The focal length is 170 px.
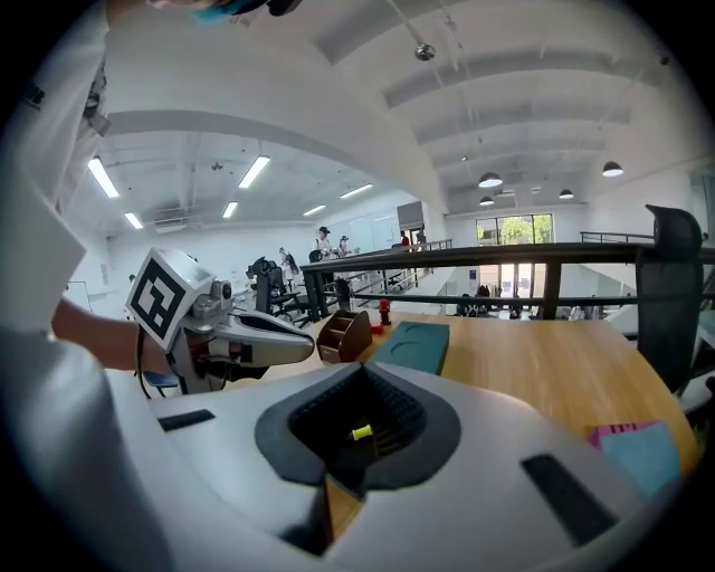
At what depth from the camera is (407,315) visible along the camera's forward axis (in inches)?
28.72

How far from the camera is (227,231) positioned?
16.774 feet

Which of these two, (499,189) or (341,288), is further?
(499,189)

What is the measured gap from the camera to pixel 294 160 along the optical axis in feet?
12.021

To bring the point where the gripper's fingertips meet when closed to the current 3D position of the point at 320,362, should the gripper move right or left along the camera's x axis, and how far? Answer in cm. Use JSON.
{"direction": "left", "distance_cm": 12.3}

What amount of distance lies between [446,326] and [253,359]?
470 mm

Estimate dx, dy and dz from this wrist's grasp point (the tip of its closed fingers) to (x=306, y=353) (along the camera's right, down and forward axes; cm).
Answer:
(-5.0, 2.4, 5.8)

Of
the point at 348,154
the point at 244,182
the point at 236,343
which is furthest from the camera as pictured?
the point at 244,182

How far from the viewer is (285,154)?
3339 mm

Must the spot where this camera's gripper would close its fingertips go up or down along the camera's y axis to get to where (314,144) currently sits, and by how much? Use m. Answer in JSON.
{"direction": "up", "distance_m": 1.439}

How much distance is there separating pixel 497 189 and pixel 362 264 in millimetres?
6923

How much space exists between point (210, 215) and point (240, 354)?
285.68 inches

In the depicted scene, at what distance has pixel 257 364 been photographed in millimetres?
138

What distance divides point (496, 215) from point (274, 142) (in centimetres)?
720.3

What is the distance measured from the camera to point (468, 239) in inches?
234.69

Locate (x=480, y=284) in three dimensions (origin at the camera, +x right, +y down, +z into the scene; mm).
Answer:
(4951, 146, 6092)

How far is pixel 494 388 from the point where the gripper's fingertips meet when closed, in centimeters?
38.1

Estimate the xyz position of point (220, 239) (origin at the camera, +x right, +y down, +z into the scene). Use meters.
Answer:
(-5.083, -1.493, 4.966)

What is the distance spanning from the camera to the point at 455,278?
641.0cm

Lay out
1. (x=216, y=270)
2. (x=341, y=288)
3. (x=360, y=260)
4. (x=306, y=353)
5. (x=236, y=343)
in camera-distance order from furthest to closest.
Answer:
(x=216, y=270) > (x=360, y=260) > (x=341, y=288) > (x=306, y=353) > (x=236, y=343)

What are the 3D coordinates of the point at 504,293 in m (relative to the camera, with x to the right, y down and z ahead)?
(5.731, 0.500, 5.523)

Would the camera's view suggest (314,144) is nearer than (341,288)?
No

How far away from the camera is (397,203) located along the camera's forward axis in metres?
5.326

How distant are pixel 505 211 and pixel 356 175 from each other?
5.611 m

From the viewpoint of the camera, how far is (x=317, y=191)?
586.2 centimetres

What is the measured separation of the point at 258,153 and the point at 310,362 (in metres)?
4.646

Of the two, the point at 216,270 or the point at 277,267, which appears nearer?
the point at 277,267
